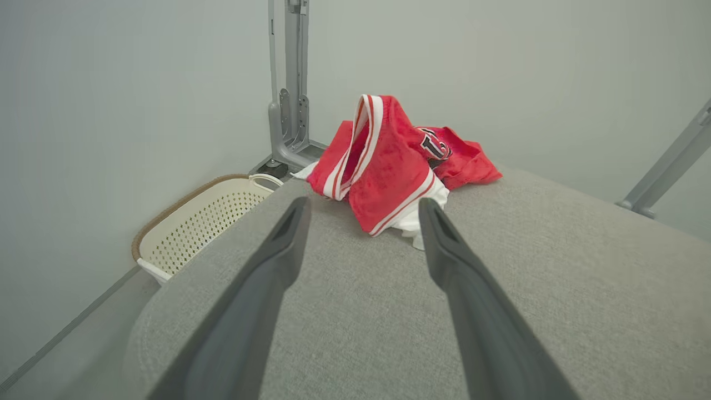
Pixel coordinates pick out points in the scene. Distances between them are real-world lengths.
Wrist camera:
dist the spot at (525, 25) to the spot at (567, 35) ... 8 cm
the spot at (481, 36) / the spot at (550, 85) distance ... 19 cm
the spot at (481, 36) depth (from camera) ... 58 cm
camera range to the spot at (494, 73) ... 60 cm
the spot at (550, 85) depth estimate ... 58 cm
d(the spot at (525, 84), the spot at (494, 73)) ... 7 cm
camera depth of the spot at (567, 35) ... 52 cm
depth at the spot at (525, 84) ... 59 cm
